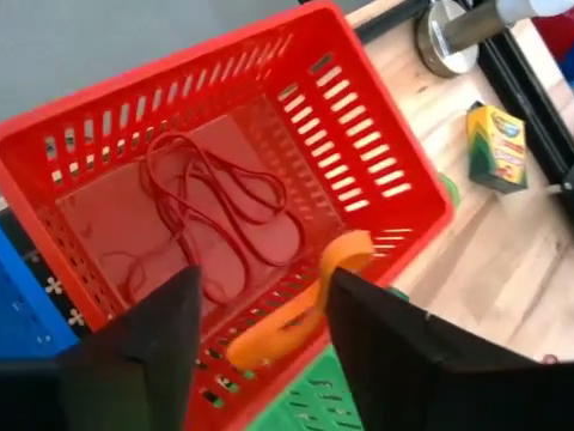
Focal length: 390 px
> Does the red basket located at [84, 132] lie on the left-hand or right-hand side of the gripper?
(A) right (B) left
(B)
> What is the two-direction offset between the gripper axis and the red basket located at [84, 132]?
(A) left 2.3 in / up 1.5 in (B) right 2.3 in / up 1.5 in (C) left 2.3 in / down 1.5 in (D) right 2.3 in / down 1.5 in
(A)
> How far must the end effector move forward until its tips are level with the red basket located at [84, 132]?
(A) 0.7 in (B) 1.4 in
(B)
